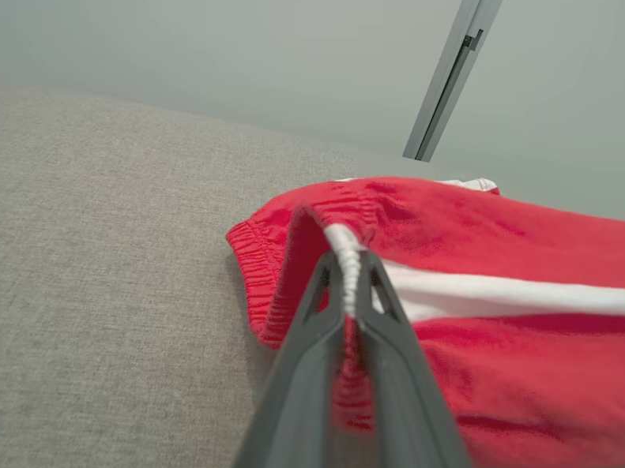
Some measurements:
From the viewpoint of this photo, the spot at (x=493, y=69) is 64.4 cm away.
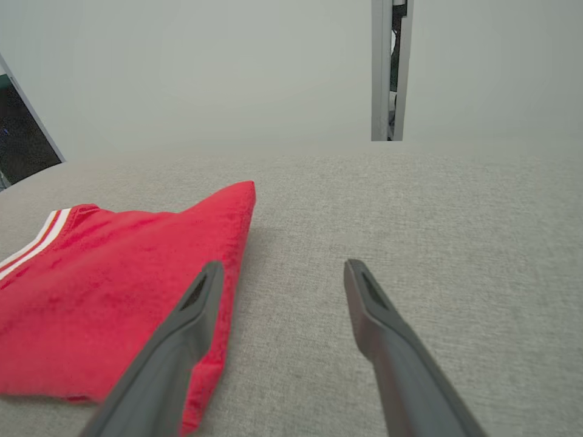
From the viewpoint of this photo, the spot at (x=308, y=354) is 15.8 cm away.
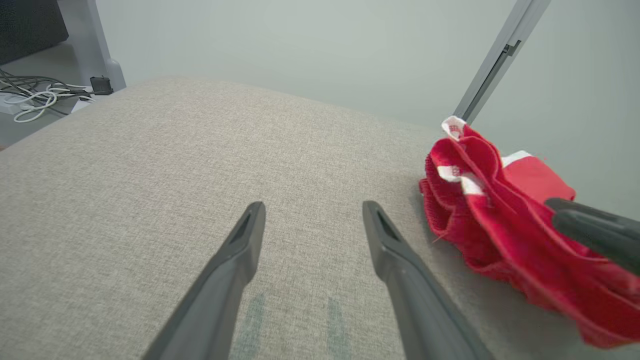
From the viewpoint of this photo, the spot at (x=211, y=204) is 19.2 cm away.
